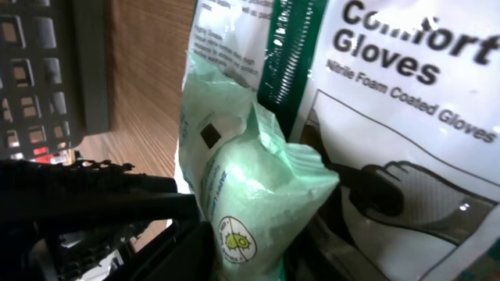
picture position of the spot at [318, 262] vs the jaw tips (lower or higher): lower
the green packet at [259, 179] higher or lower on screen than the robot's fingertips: higher
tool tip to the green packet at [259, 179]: 4.2 cm
